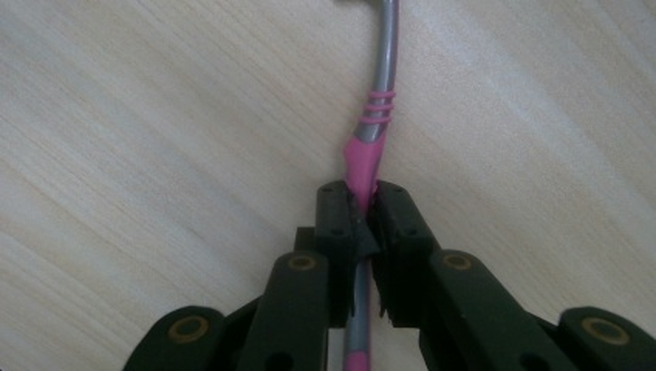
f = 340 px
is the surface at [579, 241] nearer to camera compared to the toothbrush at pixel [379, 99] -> nope
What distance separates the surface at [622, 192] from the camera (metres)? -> Roughly 0.11 metres from the viewpoint.
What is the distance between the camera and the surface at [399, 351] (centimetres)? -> The depth is 13 centimetres.
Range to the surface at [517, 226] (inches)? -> Its depth is about 5 inches.
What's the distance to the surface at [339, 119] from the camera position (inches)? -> The camera is 4 inches from the surface at [339, 119].
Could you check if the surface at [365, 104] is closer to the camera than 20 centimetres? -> yep
